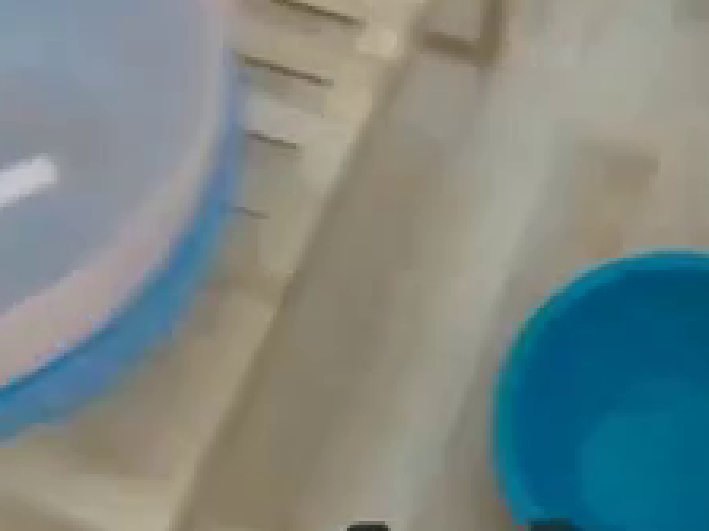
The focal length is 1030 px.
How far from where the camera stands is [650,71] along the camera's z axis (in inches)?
21.66

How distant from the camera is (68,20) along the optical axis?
0.301m

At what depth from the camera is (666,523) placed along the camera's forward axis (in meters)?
0.435

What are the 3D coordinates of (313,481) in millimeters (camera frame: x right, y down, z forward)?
(-18, 97, 453)

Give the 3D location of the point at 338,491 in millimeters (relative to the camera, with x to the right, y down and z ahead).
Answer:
(-7, 100, 451)

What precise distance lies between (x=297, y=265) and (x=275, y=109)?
0.058 metres

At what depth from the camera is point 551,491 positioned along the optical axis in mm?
414

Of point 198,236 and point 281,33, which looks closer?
point 198,236

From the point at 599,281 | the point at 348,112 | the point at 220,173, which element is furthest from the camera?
the point at 599,281

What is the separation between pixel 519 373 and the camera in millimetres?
404

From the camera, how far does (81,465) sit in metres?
0.288

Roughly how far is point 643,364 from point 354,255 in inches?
5.78

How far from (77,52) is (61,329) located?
10.6 cm

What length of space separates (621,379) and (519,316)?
5.9 centimetres

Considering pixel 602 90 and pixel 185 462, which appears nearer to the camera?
pixel 185 462

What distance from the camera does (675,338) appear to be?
0.445m

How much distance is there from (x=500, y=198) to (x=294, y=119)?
0.658 ft

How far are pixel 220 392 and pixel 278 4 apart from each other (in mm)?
143

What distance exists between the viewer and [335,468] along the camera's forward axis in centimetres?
45.6

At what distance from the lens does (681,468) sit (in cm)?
44.7

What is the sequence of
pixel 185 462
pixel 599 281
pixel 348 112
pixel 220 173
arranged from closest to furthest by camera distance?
1. pixel 220 173
2. pixel 185 462
3. pixel 348 112
4. pixel 599 281

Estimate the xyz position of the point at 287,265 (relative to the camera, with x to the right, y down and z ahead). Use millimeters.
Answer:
(-20, 1, 315)

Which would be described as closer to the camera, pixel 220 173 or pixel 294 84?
pixel 220 173
